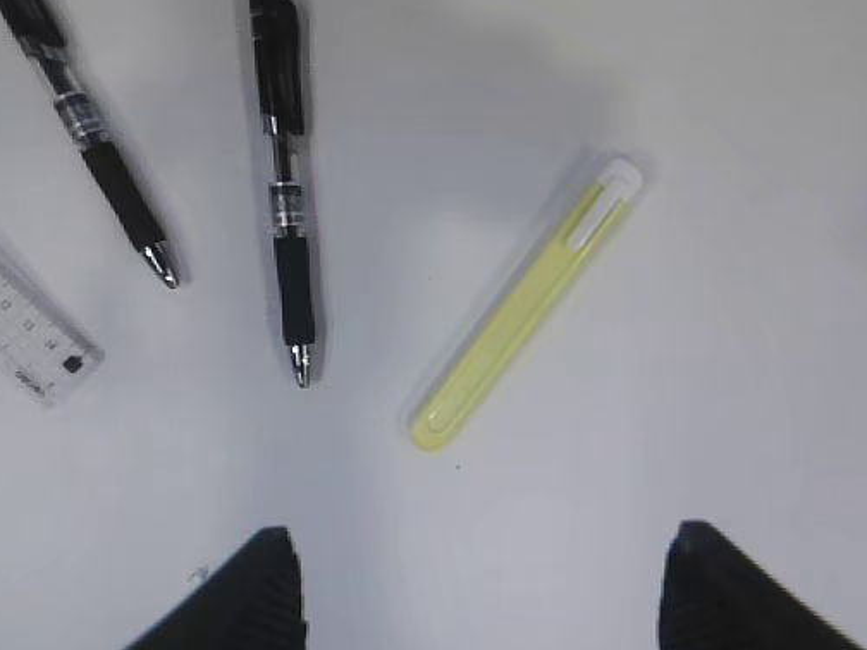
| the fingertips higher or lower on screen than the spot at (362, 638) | higher |
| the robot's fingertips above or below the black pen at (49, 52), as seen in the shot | below |
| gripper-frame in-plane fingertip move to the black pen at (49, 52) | left 14.3 cm, then up 5.2 cm |
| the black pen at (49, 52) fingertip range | 26.4 cm |
